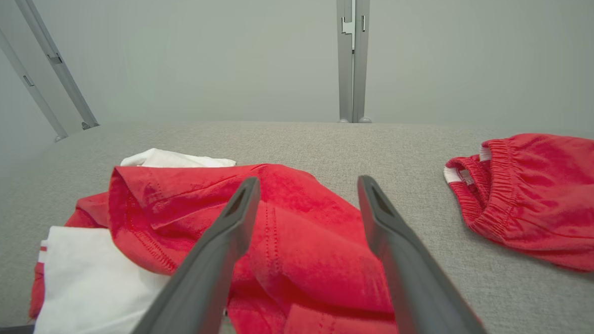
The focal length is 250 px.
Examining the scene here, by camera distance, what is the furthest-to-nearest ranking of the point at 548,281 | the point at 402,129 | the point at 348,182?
the point at 402,129
the point at 348,182
the point at 548,281

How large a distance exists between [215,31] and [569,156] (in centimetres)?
69.5

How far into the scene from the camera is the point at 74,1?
0.652 meters

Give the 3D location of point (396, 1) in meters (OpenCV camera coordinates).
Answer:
(0.202, -0.335, 0.488)

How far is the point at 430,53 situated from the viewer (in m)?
0.524

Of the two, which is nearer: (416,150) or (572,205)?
(572,205)

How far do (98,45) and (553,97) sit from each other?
116.1 centimetres

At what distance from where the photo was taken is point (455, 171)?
0.248 metres

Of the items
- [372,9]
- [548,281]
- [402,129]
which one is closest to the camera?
[548,281]

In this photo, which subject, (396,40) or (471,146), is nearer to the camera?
(471,146)

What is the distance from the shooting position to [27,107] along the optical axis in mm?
711

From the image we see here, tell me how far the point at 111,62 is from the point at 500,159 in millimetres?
958

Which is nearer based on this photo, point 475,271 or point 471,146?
point 475,271

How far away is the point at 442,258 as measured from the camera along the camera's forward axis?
181 mm

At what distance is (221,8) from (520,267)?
699mm

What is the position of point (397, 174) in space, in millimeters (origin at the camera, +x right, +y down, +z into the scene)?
(108, 8, 264)

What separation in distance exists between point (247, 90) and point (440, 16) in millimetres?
477

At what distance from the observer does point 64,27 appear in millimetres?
703

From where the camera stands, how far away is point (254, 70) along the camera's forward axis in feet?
2.135

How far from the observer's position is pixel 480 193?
207 mm

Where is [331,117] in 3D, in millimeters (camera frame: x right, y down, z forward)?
(96, -137, 679)

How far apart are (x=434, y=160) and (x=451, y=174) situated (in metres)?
0.036

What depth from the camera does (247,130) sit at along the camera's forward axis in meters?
0.407
